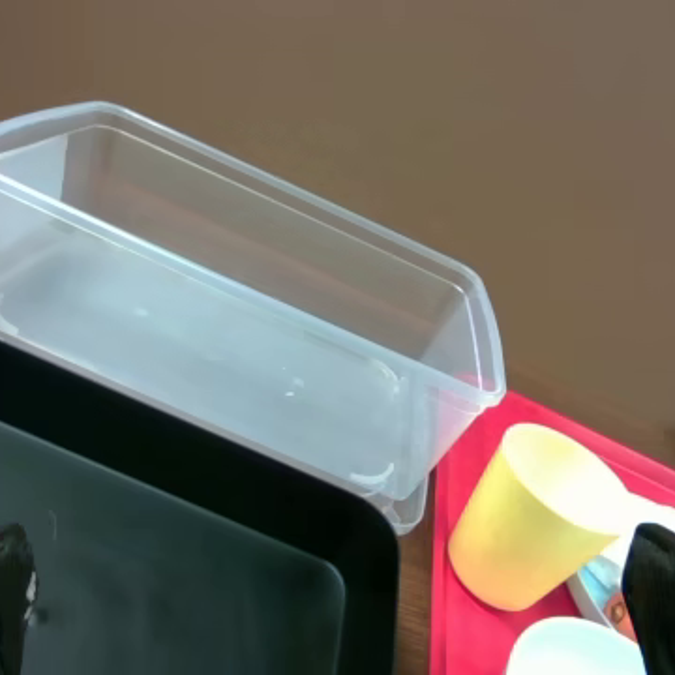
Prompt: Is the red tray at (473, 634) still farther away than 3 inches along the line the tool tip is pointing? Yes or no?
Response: Yes.

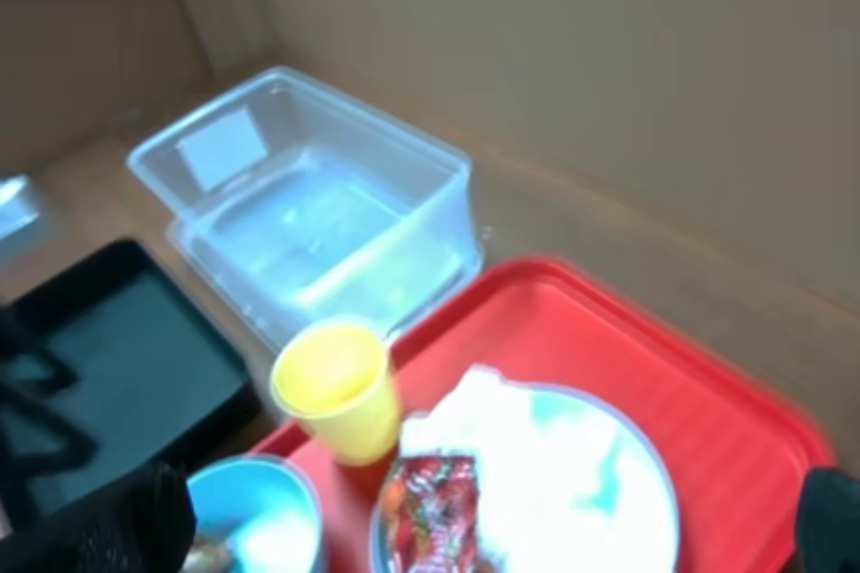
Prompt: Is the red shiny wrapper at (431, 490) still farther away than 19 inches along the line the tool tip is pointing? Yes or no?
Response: No.

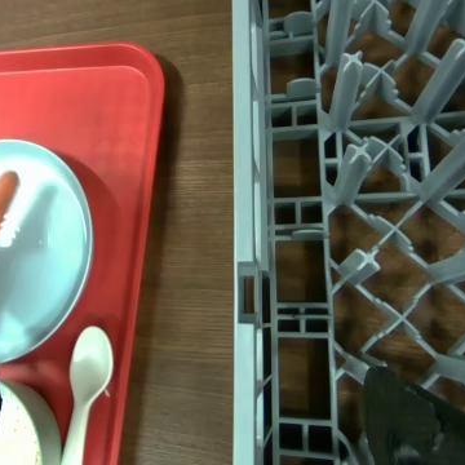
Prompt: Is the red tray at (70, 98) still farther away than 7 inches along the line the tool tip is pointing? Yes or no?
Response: Yes.

